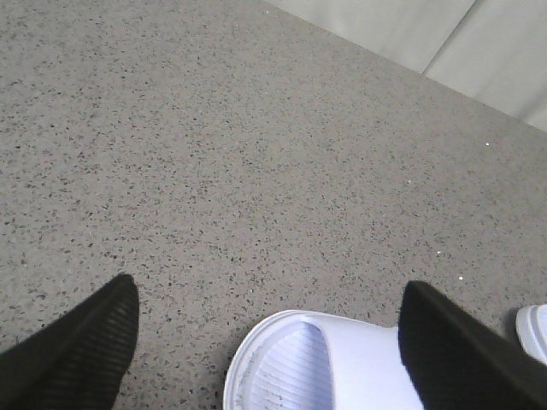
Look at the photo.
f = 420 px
the spot at [449, 382] depth from viewpoint	0.089 m
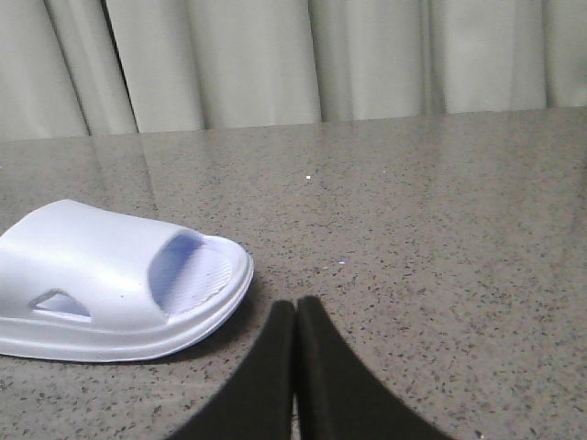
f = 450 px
the spot at [561, 357] depth from viewpoint	0.207 m
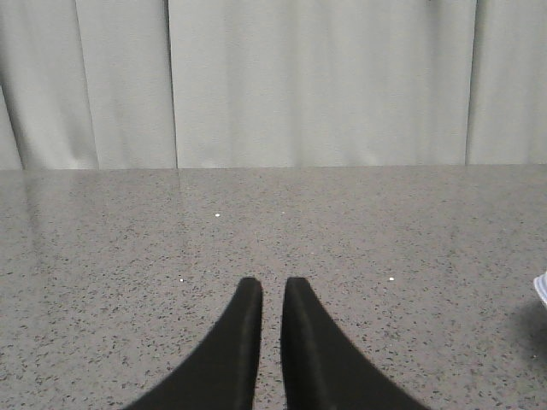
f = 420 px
the spot at [440, 209] depth from viewpoint	0.463 m
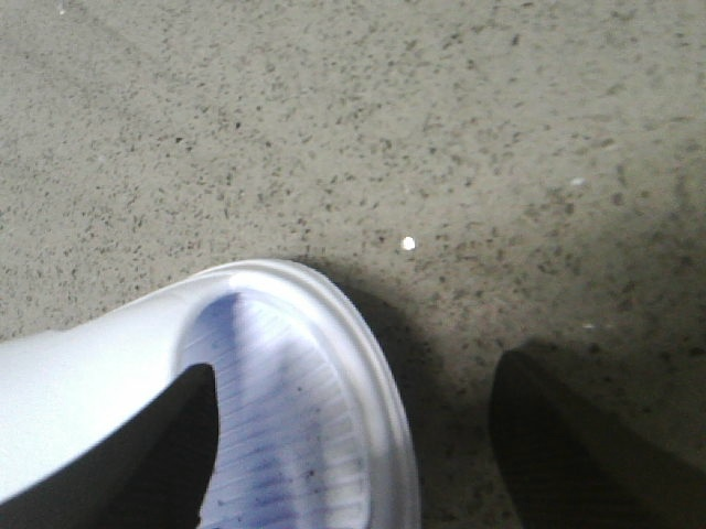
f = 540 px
the spot at [87, 94] depth from viewpoint	0.266 m
